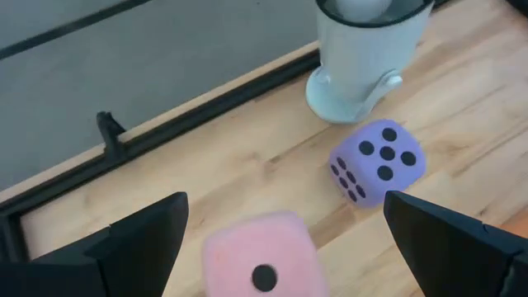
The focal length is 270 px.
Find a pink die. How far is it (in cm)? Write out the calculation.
Position in the image: (261, 263)
Edges: (203, 254), (316, 254)
Size in pixels = 316 - 203 = 113 px
True size: about 7.8 cm
Distance = focal length * true size / size in pixels = 270 * 7.8 / 113 = 18.6 cm
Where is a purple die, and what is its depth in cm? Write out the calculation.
Position in the image: (376, 163)
Edges: (340, 187), (413, 138)
Size in pixels = sqrt((413 - 340)^2 + (187 - 138)^2) = 88 px
True size: about 10.2 cm
Distance = focal length * true size / size in pixels = 270 * 10.2 / 88 = 31.3 cm
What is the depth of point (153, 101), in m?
1.362
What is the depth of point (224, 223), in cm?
34.1
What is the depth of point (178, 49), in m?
1.468
